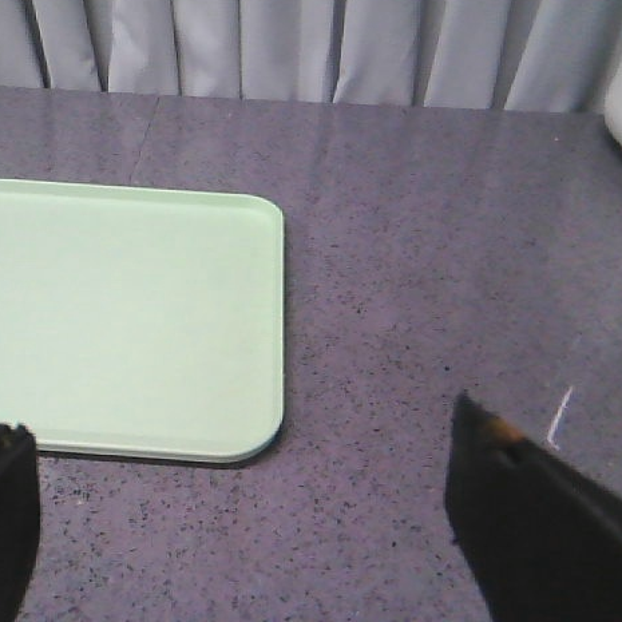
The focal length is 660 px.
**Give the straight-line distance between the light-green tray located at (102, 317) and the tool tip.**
0.327 meters

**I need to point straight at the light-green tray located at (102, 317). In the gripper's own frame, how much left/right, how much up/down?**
left 0.086 meters / down 0.101 meters

